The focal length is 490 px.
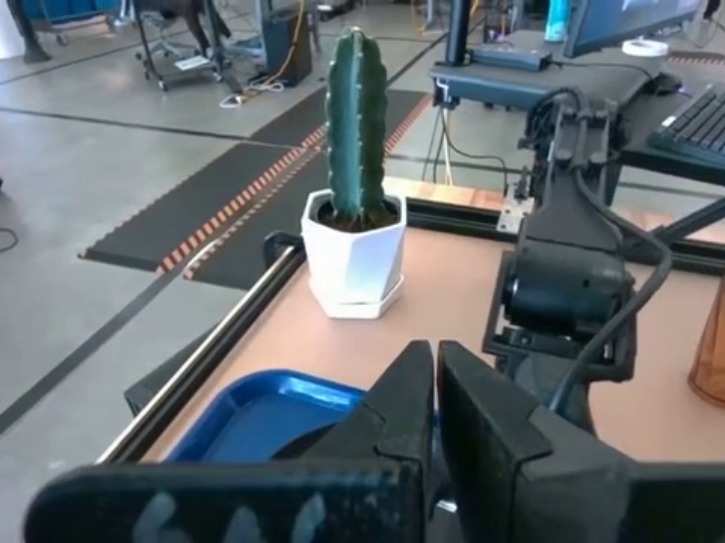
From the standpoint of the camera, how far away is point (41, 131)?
3772 mm

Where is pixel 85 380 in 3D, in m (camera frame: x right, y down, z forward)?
(-1.001, 0.397, 1.810)

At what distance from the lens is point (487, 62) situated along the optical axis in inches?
48.44

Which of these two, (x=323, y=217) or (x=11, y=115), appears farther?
(x=11, y=115)

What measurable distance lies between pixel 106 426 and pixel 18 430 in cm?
28.4

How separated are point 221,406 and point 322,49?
17.904ft

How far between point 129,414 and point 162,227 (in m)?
1.221

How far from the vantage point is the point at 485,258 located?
80.7 cm

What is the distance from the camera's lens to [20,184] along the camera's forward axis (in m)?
3.080

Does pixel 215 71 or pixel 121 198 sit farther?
pixel 215 71

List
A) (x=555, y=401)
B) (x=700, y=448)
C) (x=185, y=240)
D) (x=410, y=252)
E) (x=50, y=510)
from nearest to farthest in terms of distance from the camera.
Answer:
(x=50, y=510)
(x=555, y=401)
(x=700, y=448)
(x=410, y=252)
(x=185, y=240)

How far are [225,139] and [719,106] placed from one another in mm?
3086

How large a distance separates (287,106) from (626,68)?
3.309m

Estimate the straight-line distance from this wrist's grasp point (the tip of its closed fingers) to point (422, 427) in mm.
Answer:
45

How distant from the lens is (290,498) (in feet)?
0.112

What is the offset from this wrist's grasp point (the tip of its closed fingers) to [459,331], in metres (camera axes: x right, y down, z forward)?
(0.119, 0.062, 0.560)

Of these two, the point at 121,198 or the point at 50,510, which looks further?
the point at 121,198

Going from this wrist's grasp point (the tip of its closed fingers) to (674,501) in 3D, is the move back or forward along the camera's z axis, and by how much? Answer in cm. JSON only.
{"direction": "back", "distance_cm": 7.5}

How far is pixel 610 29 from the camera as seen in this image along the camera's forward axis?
958 millimetres

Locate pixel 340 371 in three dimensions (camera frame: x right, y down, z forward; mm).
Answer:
(-27, 126, 614)

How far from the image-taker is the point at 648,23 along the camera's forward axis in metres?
1.060

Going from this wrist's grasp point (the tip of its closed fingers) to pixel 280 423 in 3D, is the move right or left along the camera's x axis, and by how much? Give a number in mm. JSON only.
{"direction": "left", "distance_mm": 107}

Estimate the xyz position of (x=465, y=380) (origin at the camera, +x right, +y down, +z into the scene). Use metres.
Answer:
(0.017, 0.018, 0.081)

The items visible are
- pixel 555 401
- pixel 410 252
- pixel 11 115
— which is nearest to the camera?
pixel 555 401

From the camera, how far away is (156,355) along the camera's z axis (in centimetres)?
189.3

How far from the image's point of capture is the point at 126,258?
2.419 meters

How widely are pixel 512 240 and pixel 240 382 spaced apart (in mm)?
516
